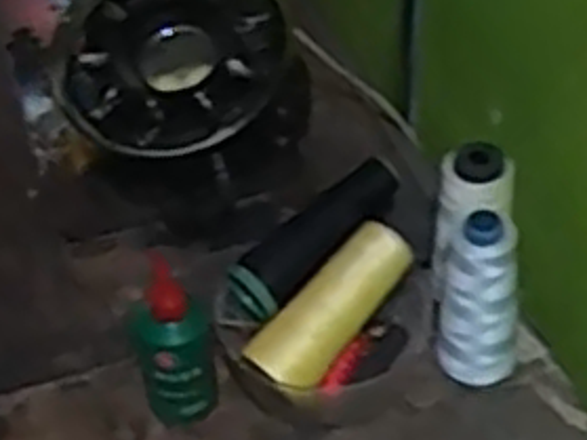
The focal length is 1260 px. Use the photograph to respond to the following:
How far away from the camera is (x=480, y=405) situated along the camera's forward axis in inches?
28.85

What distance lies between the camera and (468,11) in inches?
34.11

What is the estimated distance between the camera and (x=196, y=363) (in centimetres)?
70.8

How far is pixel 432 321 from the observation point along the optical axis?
2.436 ft

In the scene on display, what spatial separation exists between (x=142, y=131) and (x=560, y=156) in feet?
0.908

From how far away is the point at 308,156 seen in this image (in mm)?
906

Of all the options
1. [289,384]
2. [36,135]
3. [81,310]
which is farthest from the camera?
[36,135]

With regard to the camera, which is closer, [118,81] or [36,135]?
[118,81]

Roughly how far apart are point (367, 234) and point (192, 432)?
15.3 centimetres

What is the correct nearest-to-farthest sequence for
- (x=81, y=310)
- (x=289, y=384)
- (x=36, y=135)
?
(x=289, y=384) < (x=81, y=310) < (x=36, y=135)

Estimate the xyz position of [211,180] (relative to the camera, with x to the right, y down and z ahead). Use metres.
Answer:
(-0.051, -0.025, 0.782)

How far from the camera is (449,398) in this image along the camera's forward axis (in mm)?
754

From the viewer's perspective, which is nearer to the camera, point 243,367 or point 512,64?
point 243,367

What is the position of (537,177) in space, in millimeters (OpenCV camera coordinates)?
(163, -28, 851)

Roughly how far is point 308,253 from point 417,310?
0.082 m

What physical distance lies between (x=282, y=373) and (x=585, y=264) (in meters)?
0.235

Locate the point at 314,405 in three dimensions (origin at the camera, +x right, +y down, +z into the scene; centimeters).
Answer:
(1.2, 10.3, 70.7)

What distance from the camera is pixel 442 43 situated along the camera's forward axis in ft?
2.954

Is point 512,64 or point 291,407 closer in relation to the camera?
point 291,407

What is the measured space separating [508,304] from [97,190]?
0.979 feet

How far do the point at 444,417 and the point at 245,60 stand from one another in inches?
9.36

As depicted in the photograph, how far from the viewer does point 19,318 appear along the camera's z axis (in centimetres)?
78.9

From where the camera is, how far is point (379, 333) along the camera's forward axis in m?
0.753
